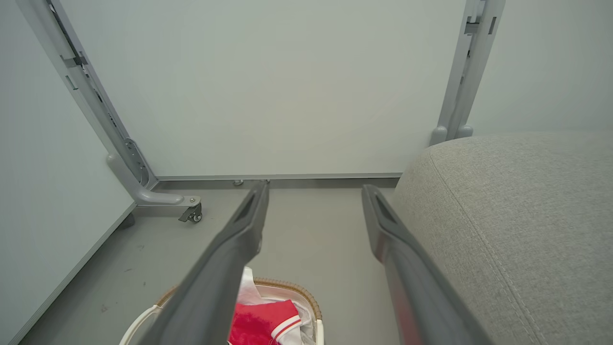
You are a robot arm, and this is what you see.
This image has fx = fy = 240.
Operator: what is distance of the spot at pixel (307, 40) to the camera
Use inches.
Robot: 22.2in
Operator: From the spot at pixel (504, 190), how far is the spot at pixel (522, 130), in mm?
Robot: 531mm
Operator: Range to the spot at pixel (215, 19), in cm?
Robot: 55.0cm
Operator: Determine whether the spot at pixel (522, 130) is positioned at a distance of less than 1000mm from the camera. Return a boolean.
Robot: true
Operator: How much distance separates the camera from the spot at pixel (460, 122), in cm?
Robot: 64.4cm
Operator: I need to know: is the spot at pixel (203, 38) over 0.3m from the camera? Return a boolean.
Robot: true
